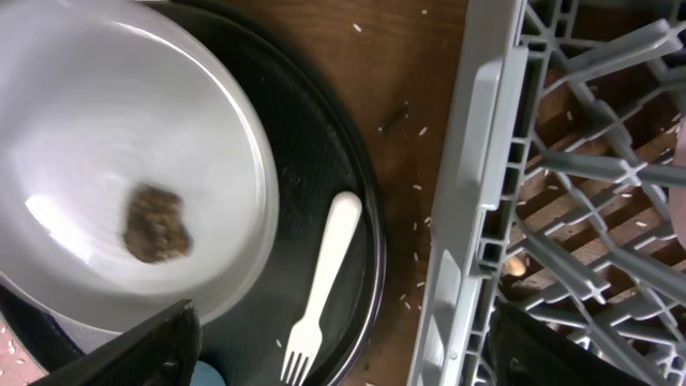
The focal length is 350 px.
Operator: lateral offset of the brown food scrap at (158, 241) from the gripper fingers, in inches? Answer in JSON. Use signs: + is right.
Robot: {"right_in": -5.6}
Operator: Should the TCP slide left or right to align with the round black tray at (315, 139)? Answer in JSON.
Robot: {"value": "left"}
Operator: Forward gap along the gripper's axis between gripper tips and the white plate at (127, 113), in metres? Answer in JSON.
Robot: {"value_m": 0.176}
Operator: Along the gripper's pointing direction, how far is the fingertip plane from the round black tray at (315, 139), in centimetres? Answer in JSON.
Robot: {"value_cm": 17.3}
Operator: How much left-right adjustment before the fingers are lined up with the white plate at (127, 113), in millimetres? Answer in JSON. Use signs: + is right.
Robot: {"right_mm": -154}
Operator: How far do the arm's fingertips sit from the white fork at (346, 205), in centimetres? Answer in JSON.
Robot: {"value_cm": 15.7}
